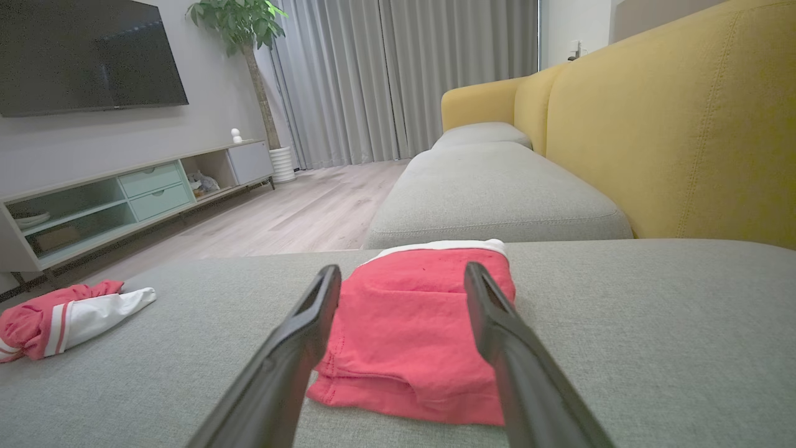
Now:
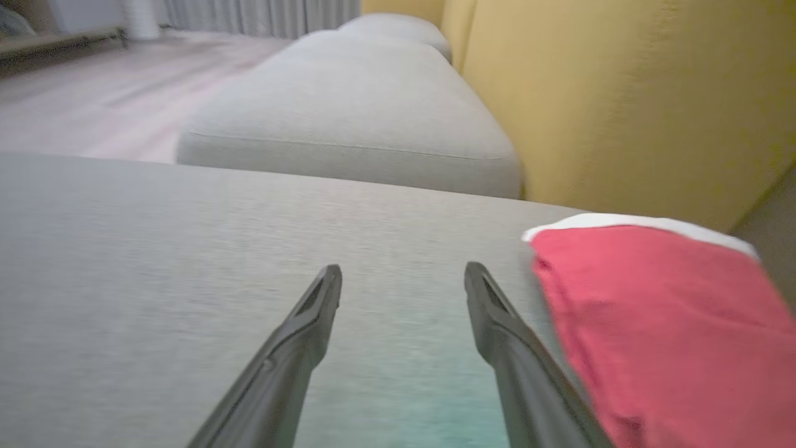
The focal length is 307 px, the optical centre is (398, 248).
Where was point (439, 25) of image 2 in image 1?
[513, 123]
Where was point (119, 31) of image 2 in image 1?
[269, 178]
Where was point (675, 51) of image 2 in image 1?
[729, 114]
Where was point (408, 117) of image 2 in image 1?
[523, 198]
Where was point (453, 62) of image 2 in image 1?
[535, 150]
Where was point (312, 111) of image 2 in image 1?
[454, 206]
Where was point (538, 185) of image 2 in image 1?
[647, 229]
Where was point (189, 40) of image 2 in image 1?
[315, 176]
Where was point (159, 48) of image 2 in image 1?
[296, 185]
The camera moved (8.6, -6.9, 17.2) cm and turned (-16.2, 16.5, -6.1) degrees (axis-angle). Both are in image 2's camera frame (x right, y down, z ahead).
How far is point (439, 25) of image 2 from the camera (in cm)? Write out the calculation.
In image 1: (513, 123)
Lens distortion: small
Corrected for the turn = (513, 123) rotated by (16.2, -16.5, 6.1) degrees = (448, 31)
Shift in x = 448 - 439 = 9 px, too small to triangulate
Depth by eye ≈ 215.1 cm
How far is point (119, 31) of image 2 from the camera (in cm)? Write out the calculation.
In image 1: (269, 178)
Lens distortion: too large to triangulate
Depth by eye ≈ 210.8 cm
